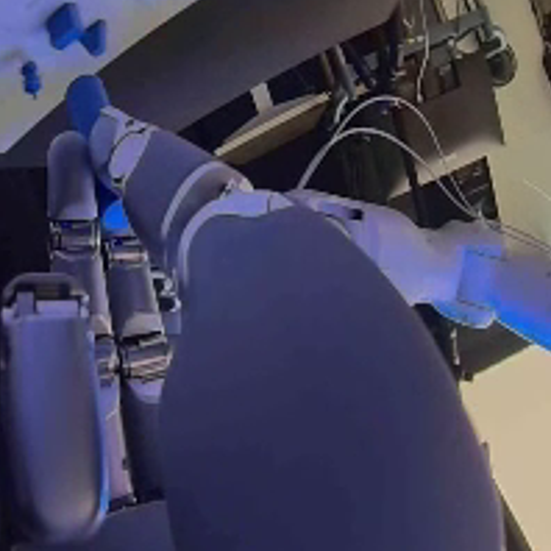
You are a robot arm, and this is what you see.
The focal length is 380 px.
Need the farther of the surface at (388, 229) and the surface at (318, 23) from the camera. the surface at (318, 23)
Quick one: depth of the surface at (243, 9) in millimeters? approximately 363 mm
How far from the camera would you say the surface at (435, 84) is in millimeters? approximately 1428 mm
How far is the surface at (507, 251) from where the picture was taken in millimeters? approximately 472 mm
